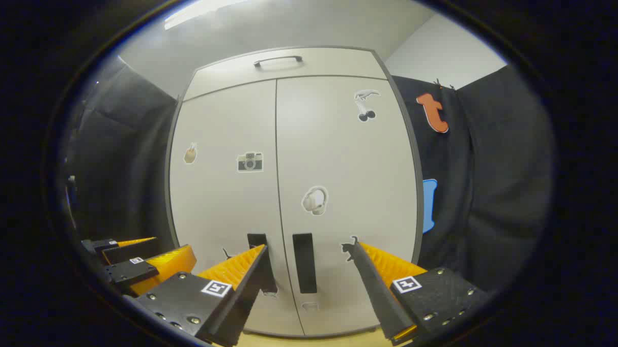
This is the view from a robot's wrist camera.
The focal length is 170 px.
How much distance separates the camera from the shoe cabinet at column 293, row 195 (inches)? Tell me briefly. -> The shoe cabinet at column 293, row 195 has a depth from the camera of 9.6 inches.
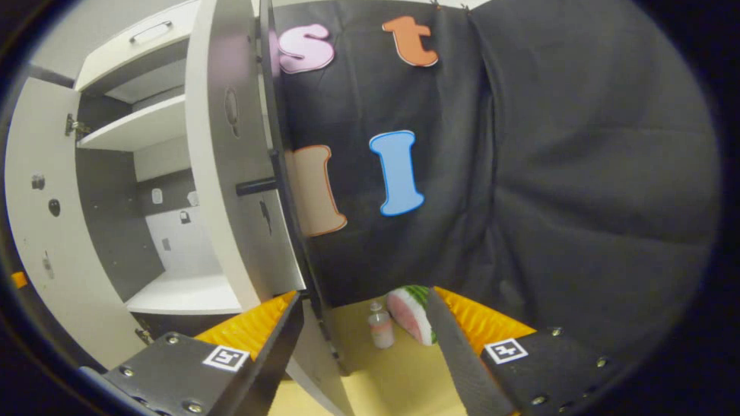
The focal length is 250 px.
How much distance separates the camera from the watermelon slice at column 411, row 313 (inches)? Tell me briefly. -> The watermelon slice at column 411, row 313 has a depth from the camera of 16.1 inches.
